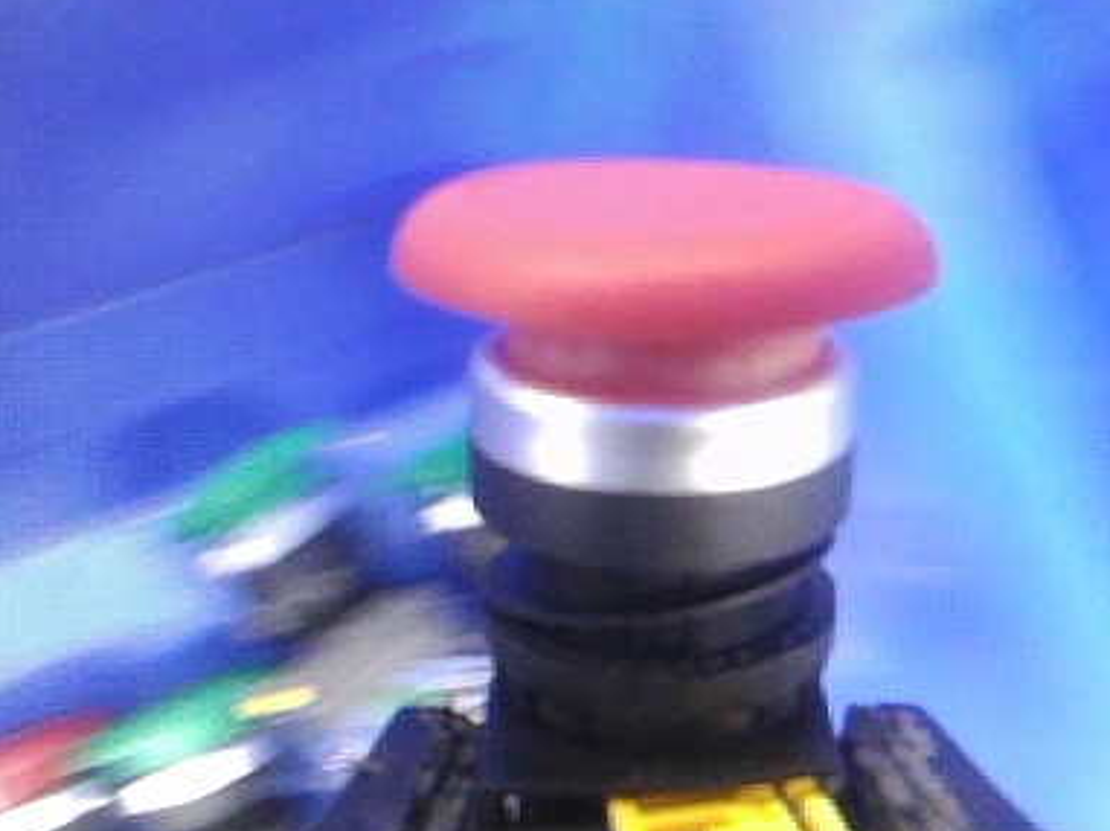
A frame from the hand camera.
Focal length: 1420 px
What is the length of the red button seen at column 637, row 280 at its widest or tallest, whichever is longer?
3.8 cm
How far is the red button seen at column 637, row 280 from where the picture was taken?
9.3 cm
